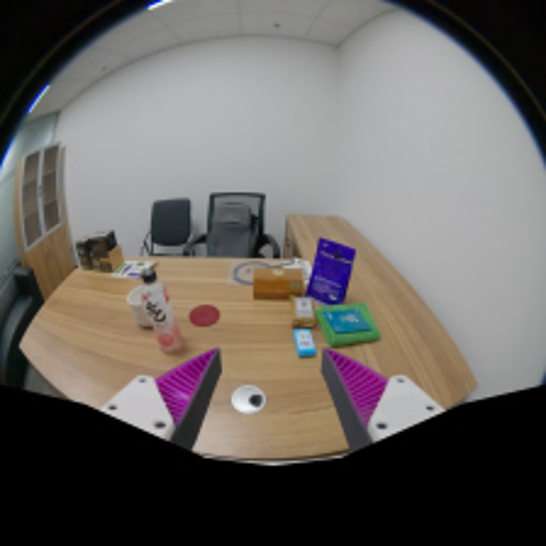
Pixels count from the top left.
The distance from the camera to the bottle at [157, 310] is 0.375 metres.
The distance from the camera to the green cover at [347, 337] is 0.493 metres.
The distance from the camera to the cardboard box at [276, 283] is 0.630 metres.
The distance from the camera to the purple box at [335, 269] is 0.610 metres.
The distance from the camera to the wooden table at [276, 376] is 0.419 metres.
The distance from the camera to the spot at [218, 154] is 1.592 metres.
